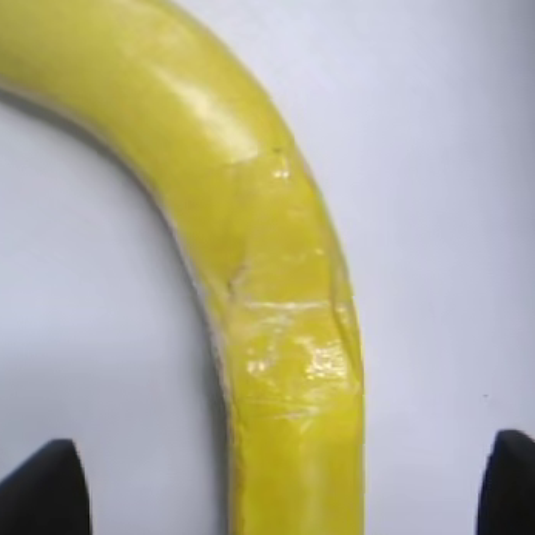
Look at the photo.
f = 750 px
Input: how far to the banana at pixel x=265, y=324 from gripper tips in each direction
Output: 0.4 centimetres to the left, 1.3 centimetres up, 4.1 centimetres forward.
